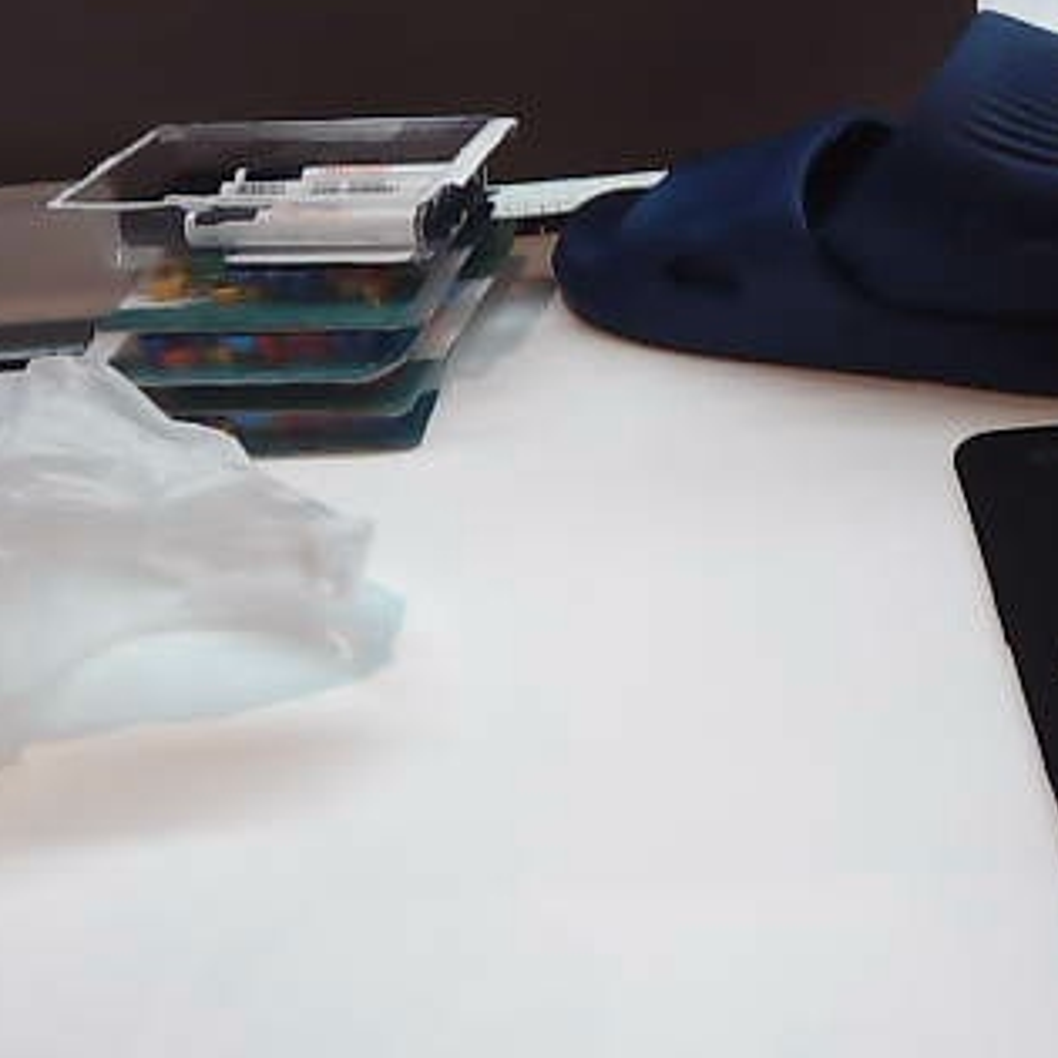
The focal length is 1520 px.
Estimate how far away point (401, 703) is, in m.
0.463
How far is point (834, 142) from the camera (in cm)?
61.6
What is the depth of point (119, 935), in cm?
39.6
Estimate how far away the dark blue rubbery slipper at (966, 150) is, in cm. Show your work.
Real size ≈ 13.2 cm
Opposite edges: (940, 378), (983, 14)
Size in pixels = √((983 − 940)² + (378 − 14)²) = 367 px
Depth = focal length × real size ÷ size in pixels = 1520 × 13.2 ÷ 367 = 54.7 cm
